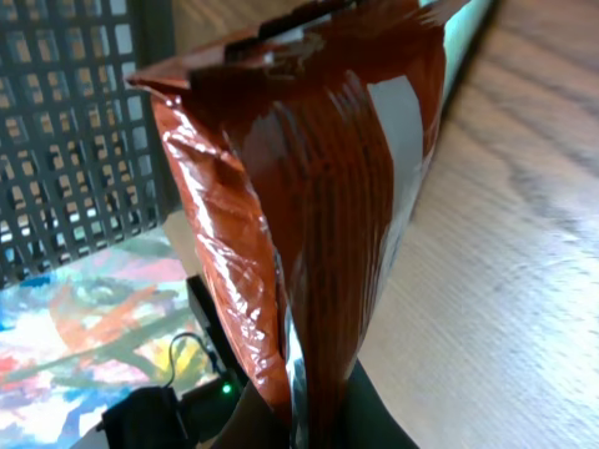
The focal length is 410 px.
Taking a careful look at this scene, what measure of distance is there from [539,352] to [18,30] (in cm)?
44.8

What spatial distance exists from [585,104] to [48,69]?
0.431 m

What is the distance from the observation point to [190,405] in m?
0.512

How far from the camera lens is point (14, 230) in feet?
1.456

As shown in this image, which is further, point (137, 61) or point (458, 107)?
point (137, 61)

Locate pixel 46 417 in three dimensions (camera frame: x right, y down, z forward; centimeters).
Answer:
(-77.5, 59.2, 123.1)

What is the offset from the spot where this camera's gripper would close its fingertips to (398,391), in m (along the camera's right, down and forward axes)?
(0.060, 0.065, 0.146)

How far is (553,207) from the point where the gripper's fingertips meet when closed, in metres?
0.100

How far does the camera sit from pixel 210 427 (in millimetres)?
503

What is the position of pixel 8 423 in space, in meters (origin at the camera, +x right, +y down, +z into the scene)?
(-0.847, 0.579, 1.166)

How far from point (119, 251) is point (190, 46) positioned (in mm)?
778

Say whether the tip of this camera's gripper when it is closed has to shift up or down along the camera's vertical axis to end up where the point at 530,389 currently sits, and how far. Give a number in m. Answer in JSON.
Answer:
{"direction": "down", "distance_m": 0.031}

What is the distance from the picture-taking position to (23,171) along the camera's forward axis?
1.365ft

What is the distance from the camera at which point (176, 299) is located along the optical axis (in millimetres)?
1231

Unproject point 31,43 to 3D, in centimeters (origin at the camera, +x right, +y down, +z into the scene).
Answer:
(-24.2, -16.4, 36.1)

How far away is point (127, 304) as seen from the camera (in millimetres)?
1142

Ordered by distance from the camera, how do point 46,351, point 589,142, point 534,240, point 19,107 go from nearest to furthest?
1. point 589,142
2. point 534,240
3. point 19,107
4. point 46,351

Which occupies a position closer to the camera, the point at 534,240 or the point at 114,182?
the point at 534,240

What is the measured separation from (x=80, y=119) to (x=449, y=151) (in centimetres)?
39.8

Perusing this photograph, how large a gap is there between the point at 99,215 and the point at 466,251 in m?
0.458

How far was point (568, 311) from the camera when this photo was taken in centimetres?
13.7

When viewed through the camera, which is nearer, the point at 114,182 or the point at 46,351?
the point at 114,182

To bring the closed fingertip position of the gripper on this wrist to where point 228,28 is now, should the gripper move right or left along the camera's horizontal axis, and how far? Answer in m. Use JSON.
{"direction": "left", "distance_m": 0.052}

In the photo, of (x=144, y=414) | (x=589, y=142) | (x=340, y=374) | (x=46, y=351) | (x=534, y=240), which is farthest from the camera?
(x=46, y=351)

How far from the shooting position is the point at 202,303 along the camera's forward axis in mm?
614

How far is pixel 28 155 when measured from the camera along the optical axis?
410 millimetres
